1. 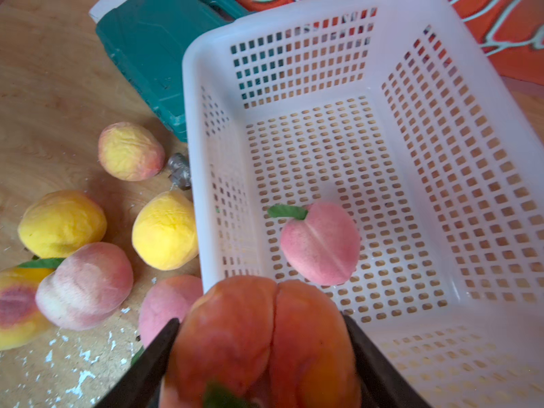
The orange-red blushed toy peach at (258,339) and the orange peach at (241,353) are 6 millimetres apart.
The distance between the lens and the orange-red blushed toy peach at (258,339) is 69 millimetres.
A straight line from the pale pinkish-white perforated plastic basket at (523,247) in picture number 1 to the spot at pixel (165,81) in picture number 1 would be 398 millimetres long.
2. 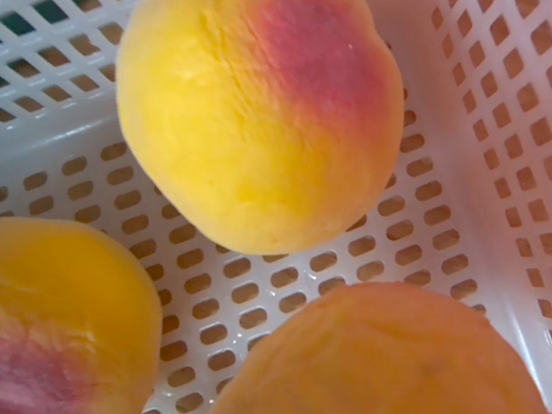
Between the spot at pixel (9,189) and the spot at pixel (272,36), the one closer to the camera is the spot at pixel (272,36).
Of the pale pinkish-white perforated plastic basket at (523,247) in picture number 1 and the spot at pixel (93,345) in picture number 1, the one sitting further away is the spot at pixel (93,345) in picture number 1.
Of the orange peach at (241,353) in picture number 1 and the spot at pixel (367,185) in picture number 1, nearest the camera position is the orange peach at (241,353) in picture number 1.
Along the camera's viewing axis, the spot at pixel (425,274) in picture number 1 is 255 millimetres out.
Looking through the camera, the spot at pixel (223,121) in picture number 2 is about 108 millimetres away.
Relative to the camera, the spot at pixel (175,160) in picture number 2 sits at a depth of 117 millimetres.
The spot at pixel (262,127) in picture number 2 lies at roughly 105 millimetres from the camera.
